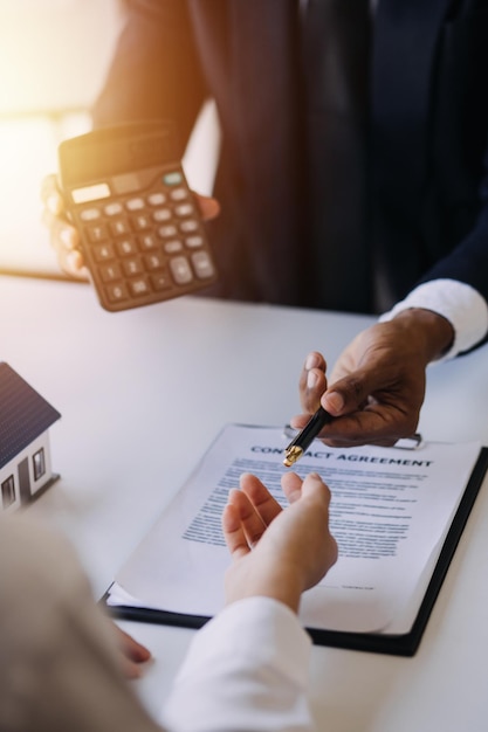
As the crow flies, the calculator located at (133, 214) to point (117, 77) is 0.4 m.
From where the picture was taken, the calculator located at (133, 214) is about 1.7 m away.
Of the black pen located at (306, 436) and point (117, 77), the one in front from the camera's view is the black pen located at (306, 436).
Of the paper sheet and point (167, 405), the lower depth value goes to the paper sheet.
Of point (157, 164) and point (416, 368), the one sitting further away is point (157, 164).
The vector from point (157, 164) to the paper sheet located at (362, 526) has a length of 0.6 m.
